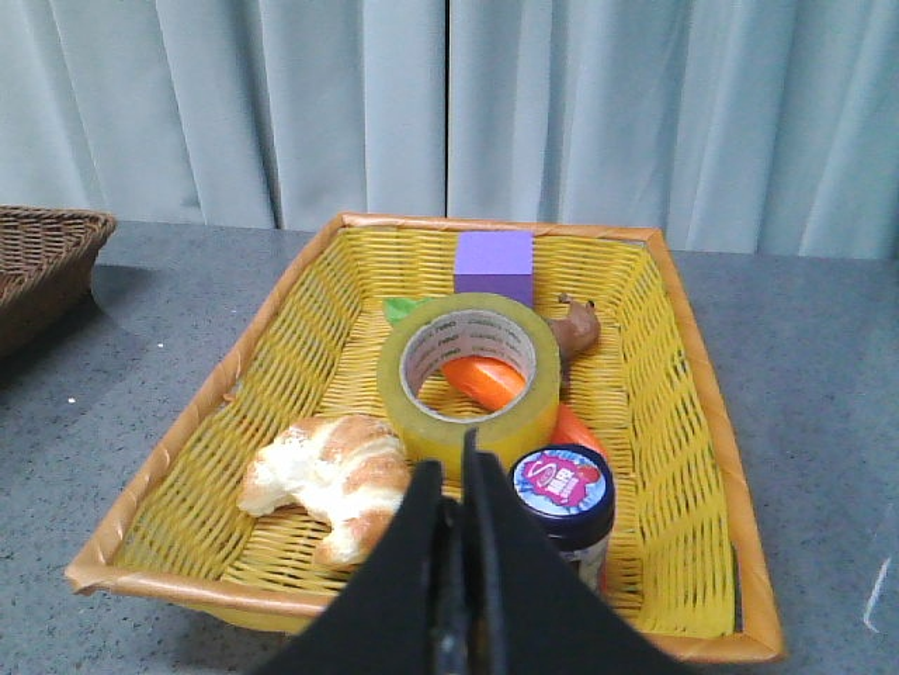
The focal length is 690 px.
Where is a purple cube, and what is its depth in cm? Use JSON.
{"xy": [492, 266], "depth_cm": 52.3}
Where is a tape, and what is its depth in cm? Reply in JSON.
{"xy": [471, 369], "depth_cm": 46.9}
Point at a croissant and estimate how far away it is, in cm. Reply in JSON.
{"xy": [330, 480], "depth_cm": 36.5}
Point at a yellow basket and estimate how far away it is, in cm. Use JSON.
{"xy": [688, 423], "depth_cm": 39.3}
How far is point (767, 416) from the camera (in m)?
0.489
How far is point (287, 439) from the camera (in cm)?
38.1
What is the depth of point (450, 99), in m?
0.689
